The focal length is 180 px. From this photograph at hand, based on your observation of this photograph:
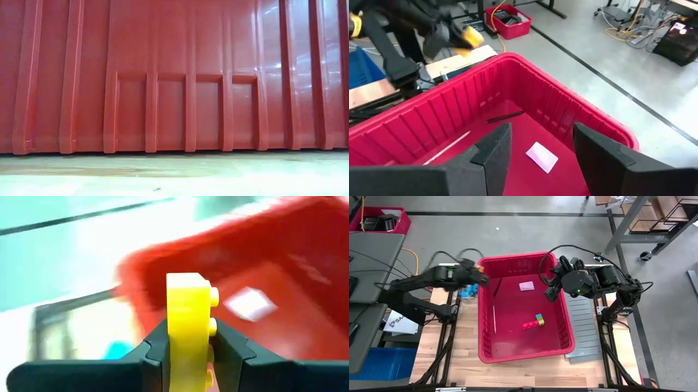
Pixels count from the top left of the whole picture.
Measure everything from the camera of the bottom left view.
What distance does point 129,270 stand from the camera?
0.794 ft

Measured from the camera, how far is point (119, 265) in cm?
24.4

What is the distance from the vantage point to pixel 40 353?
0.369 meters

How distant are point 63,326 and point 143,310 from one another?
0.941ft

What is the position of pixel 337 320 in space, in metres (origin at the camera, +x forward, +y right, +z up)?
(0.423, 0.391, -0.060)

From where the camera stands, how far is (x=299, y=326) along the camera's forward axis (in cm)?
42.0

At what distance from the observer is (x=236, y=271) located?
0.449 m

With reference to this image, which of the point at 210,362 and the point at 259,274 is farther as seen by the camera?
the point at 259,274

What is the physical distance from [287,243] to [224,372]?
0.460 m

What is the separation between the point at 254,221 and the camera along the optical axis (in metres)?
0.307

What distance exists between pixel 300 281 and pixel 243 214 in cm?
28.3

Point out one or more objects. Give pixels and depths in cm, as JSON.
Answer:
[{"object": "yellow block", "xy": [188, 318], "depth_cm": 7.9}]

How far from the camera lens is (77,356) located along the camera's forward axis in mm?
370

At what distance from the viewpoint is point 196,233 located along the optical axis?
27.7 cm

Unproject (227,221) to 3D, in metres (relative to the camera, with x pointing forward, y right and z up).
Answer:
(0.289, 0.086, 0.123)

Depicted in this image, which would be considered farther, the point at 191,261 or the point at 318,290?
the point at 318,290

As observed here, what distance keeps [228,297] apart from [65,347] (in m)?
0.394
